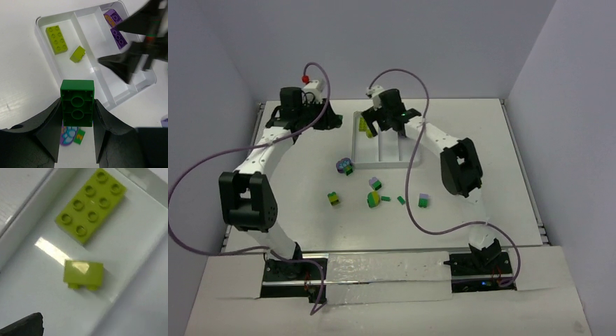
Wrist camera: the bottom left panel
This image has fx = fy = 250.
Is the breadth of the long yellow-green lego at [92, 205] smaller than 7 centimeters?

Yes.

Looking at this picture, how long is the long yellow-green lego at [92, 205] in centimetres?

6.4

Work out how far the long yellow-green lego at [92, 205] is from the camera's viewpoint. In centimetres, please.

21.7

